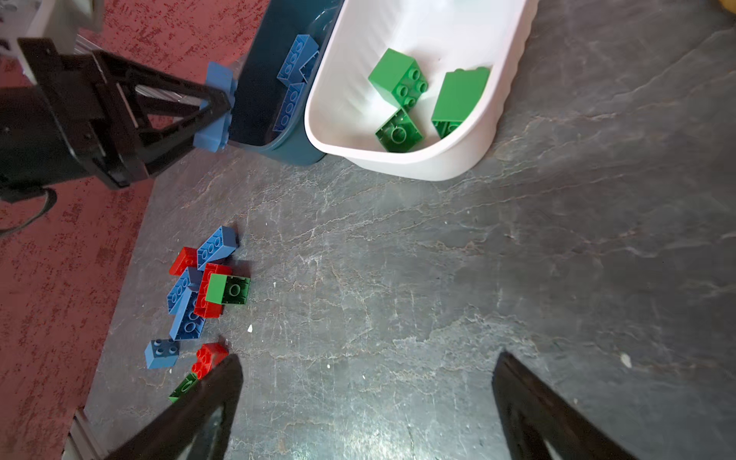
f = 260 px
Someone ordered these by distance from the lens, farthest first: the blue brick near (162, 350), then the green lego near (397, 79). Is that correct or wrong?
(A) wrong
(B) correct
(B) correct
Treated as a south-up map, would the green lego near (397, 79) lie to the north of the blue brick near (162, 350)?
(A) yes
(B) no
(B) no
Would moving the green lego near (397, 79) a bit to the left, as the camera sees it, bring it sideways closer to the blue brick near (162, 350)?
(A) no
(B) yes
(B) yes
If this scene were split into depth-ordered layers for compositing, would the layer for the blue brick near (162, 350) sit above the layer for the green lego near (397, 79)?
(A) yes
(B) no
(B) no
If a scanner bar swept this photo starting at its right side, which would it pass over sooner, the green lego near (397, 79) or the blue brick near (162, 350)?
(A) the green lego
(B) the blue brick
(A) the green lego
